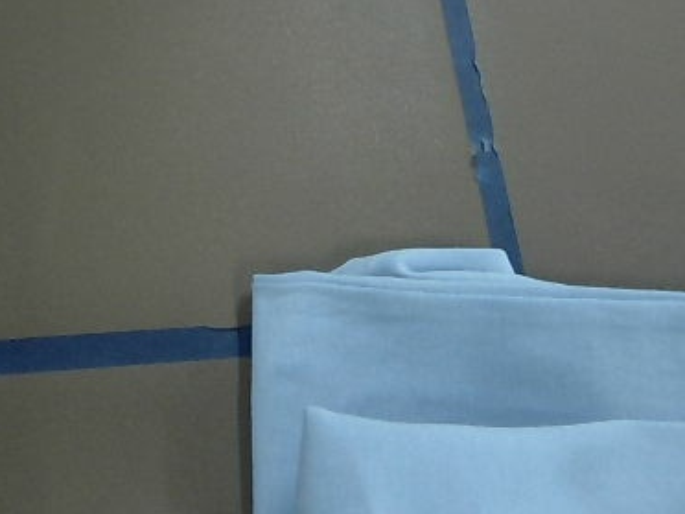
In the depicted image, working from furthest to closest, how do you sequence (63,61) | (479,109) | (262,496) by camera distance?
(479,109) → (63,61) → (262,496)

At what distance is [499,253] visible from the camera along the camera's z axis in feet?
0.919

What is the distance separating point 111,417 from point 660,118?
218mm

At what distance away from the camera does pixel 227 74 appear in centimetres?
28.0

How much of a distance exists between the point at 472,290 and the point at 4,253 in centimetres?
14.1

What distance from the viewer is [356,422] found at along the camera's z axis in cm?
25.0

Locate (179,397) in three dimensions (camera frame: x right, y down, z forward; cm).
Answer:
(-4.7, 4.1, 25.0)

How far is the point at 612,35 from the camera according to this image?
1.059ft

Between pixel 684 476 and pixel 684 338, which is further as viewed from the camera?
pixel 684 338

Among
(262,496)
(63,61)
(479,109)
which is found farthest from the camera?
(479,109)

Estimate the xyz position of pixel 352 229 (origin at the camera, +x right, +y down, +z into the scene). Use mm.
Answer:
(3, -9, 276)

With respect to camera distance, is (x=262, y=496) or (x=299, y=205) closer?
(x=262, y=496)

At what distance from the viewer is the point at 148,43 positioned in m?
0.276

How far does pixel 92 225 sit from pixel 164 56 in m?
0.063

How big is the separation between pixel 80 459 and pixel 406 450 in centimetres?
9.1

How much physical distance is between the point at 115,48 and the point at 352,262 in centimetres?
10.4

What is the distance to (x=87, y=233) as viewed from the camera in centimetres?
25.6

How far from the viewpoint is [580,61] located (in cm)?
31.6

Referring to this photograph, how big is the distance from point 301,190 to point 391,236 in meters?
0.033

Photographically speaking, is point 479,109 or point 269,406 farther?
point 479,109

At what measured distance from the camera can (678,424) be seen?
0.268 metres

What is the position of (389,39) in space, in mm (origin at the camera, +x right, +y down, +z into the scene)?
(17, -77, 299)

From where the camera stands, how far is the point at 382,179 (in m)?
0.284
